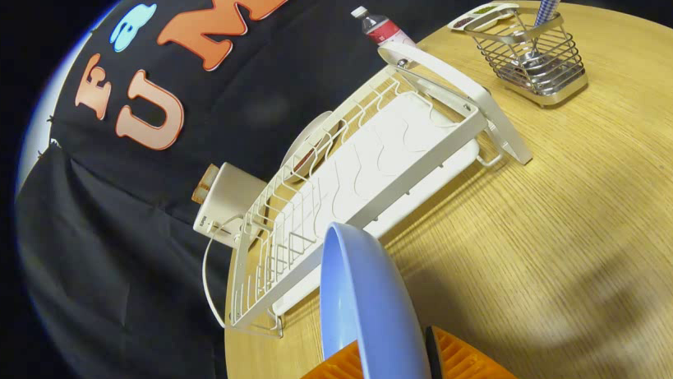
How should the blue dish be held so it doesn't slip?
Grip it firmly but gently by the rim.
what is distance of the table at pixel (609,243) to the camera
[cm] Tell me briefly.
It's about 9.9 centimetres away.
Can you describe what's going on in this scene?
A gripper with orange fingers is holding a light blue dish over a wooden table. A white dish rack stands on the table, with a wire basket and a bottle with a red label nearby. Behind it all hangs a black cloth with orange and blue letters on it.
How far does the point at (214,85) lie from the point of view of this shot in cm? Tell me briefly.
I'd say 68.7 centimetres.
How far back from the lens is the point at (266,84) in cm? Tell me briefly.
The point at (266,84) sits about 70.5 centimetres away.
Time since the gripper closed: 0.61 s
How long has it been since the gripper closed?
It has been 0.61 s since the gripper closed.
